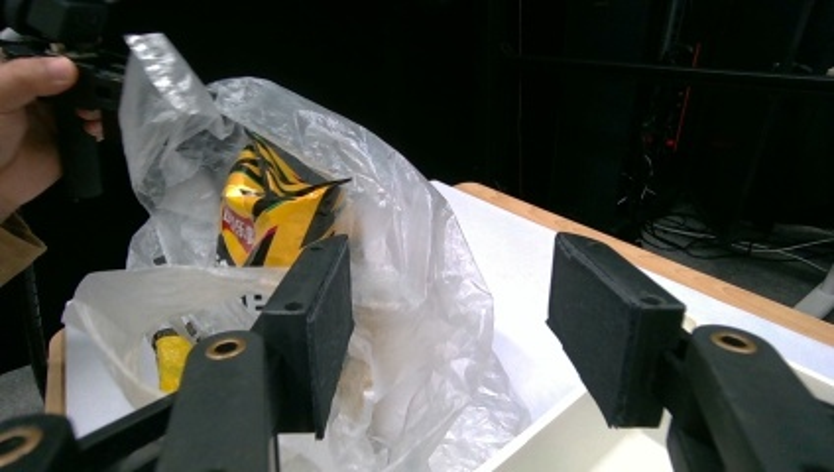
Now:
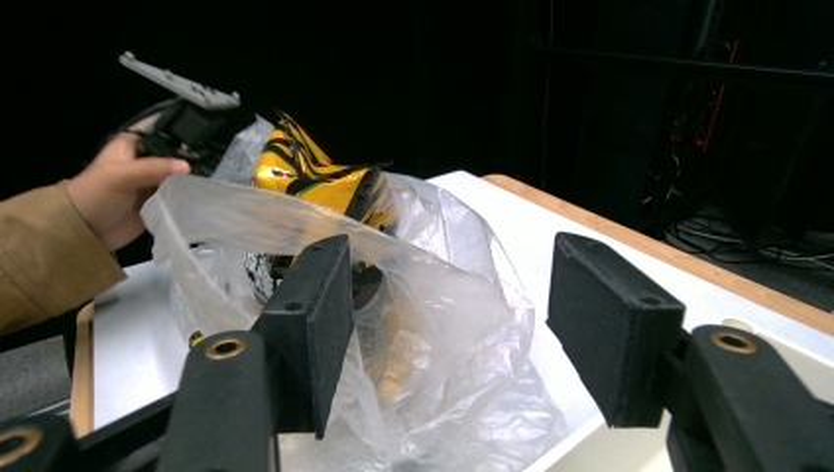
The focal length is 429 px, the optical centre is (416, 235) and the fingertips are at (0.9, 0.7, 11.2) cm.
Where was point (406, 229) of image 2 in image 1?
[372, 238]
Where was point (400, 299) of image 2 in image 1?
[370, 307]
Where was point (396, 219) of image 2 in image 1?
[361, 230]
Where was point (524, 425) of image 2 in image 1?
[492, 426]
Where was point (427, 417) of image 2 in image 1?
[399, 420]
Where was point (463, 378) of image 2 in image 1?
[433, 379]
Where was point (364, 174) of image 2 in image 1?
[325, 191]
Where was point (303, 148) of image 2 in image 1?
[272, 167]
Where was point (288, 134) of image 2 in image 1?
[256, 154]
